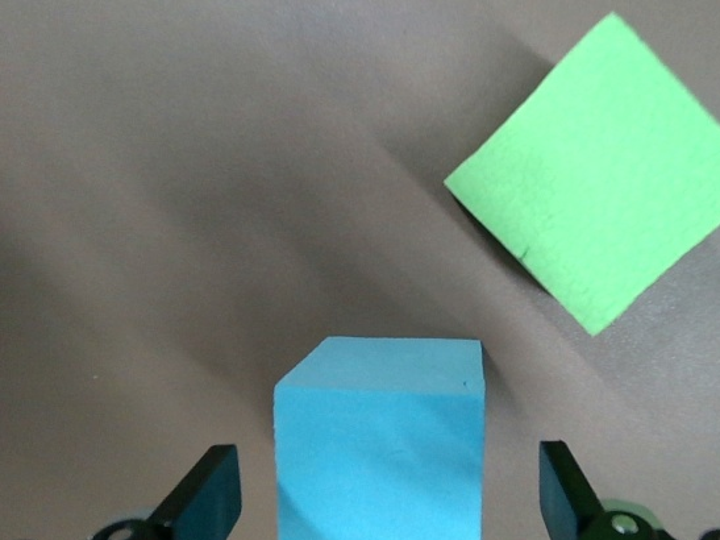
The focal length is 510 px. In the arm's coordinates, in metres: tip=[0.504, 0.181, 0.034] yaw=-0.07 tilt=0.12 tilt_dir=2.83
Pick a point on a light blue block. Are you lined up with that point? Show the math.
Light blue block: pixel (378, 415)
Spot straight below the gripper: (390, 450)
Offset right in the image ≈ 0.001 m
Offset up in the image ≈ 0.020 m
Image right, in the arm's axes = (cos(yaw), sin(yaw)) = (cos(-0.07), sin(-0.07)) = (0.998, -0.070)
Image up, in the arm's axes = (-sin(yaw), cos(yaw)) = (0.070, 0.998)
Move = offset right * image right + offset up * image up = 0.001 * (0.998, -0.070) + 0.020 * (0.070, 0.998) = (0.002, 0.020) m
New position = tip + move = (0.504, 0.181) + (0.002, 0.020) = (0.506, 0.201) m
Length of the move = sqrt(0.002^2 + 0.020^2) = 0.02010 m
Lined up (within 0.02 m)? 0.02010 >= 0.02, so no
